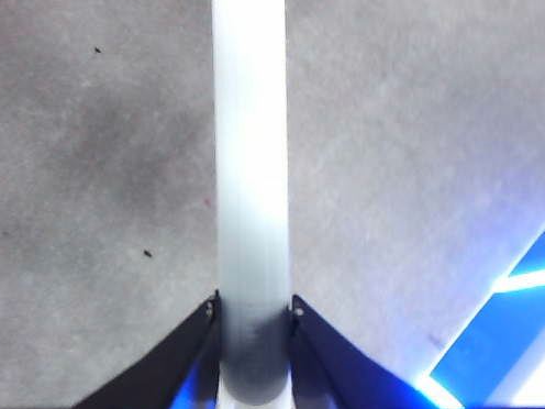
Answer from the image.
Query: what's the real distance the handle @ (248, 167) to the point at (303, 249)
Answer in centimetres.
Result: 15.9cm
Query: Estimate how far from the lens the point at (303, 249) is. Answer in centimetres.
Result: 26.9cm
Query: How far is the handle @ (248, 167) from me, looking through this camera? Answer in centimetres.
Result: 11.5cm
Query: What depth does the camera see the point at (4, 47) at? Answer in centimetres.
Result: 28.5cm
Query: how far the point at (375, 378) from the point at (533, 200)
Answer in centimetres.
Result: 22.3cm
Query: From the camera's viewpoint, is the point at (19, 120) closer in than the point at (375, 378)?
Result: no
